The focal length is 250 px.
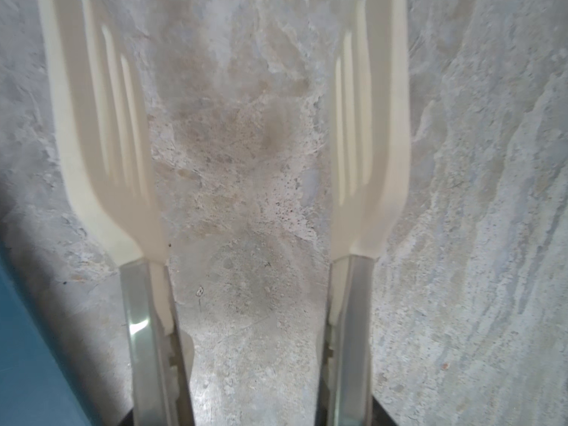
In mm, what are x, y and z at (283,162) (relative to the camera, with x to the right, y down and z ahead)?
(-2, -25, 141)

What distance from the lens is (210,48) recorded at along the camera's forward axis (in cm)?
13.3

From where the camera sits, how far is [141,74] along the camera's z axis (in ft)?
0.40

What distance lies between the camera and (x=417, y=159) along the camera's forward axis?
165mm

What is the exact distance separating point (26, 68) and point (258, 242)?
0.14 m

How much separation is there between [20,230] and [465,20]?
26.8 cm

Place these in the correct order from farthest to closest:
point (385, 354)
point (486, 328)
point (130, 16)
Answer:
point (486, 328), point (385, 354), point (130, 16)

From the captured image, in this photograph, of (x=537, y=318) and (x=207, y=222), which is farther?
(x=537, y=318)

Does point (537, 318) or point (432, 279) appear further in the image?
point (537, 318)

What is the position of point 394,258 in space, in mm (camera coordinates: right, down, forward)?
(64, 27, 158)

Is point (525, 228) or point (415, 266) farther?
point (525, 228)

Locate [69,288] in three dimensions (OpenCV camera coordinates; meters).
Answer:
(-0.105, 0.034, 0.108)

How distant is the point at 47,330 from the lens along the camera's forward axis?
0.10 meters

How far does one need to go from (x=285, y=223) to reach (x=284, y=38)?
0.09 m

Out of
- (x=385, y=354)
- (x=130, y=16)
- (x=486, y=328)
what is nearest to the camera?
(x=130, y=16)

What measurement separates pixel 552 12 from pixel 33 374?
13.86 inches

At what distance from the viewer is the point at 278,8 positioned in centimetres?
14.4

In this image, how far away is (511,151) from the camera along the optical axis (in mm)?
184

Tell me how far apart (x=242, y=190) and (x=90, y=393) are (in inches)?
4.81

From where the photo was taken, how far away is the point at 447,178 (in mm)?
170

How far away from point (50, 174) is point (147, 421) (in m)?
0.12

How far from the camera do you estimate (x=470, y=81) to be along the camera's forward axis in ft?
0.58

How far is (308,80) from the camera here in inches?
5.78
